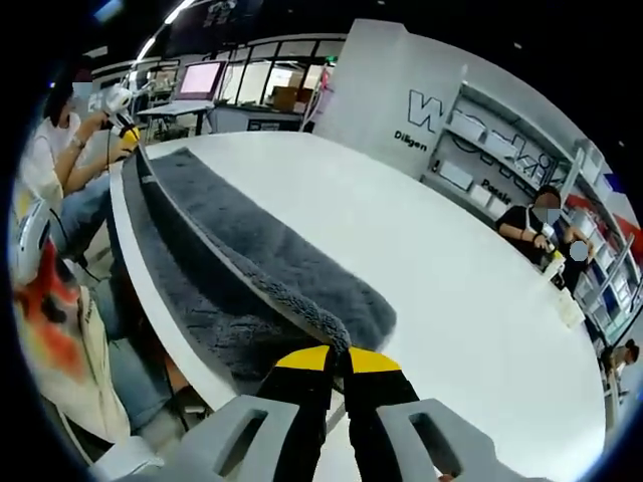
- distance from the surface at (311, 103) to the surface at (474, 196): 94.2 inches
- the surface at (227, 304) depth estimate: 7.5 inches
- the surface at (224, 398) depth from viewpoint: 5.2 inches
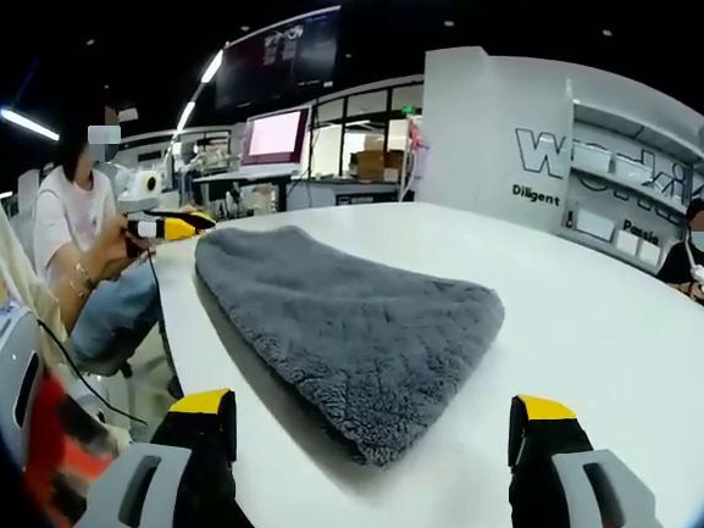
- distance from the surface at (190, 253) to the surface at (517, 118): 115.8 inches
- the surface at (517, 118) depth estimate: 77.2 inches
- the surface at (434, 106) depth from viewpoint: 95.9 inches
